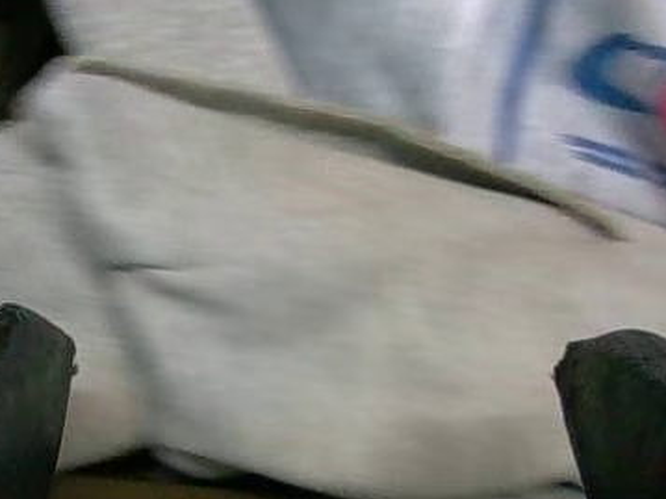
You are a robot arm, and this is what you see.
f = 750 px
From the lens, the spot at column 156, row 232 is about 130mm away.
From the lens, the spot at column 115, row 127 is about 141mm away.
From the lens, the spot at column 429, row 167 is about 197mm away.
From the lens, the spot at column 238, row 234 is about 139mm away.
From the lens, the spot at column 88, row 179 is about 133mm away.
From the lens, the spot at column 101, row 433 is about 128mm away.
